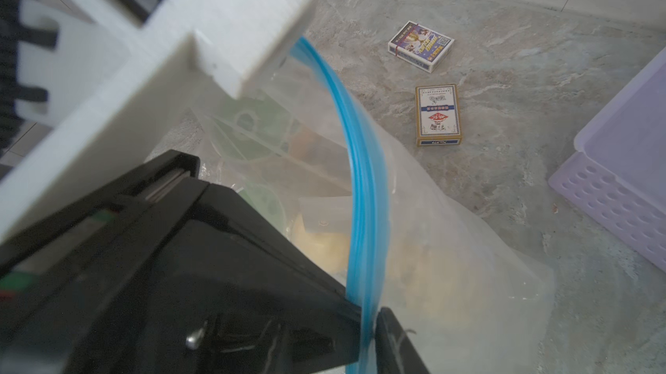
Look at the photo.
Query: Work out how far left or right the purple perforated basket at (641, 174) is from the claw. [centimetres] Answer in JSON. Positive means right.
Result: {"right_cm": 36.9}
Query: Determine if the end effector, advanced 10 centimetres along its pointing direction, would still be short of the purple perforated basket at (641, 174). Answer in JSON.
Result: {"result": true}
